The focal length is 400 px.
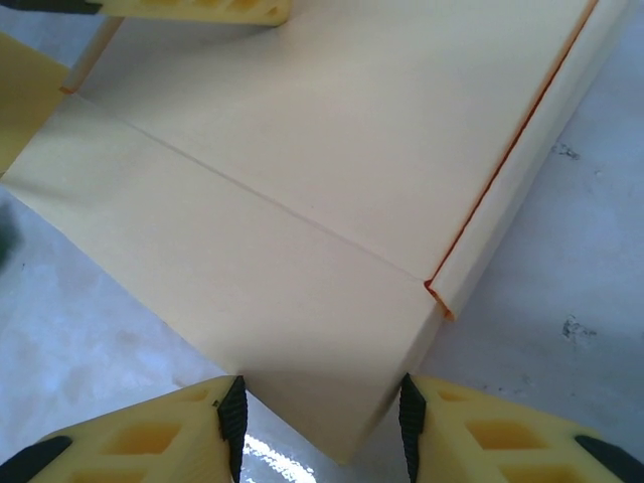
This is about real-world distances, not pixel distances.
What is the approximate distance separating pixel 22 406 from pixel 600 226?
0.22 metres

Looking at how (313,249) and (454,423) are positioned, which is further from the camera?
(313,249)

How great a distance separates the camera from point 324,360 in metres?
0.09

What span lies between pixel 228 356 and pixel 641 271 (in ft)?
0.35

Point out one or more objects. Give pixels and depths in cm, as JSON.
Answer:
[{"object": "paper box", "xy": [302, 200], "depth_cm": 10.0}]

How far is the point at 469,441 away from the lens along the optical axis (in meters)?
0.06

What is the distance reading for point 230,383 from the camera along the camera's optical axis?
3.30 inches

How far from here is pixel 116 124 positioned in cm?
12.7

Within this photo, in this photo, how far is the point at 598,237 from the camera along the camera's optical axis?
0.350ft

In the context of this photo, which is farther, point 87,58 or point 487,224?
point 87,58

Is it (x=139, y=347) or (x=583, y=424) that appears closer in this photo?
(x=583, y=424)

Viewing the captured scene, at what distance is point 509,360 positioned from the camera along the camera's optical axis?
106 mm

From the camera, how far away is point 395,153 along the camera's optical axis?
0.10m

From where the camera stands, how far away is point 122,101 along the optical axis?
129mm

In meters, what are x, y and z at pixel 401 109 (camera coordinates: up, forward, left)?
(0.034, 0.098, -0.020)

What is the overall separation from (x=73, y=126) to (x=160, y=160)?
0.04m

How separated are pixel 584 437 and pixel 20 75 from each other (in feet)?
0.63

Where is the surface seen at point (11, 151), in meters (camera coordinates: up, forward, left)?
(0.033, 0.138, 0.109)
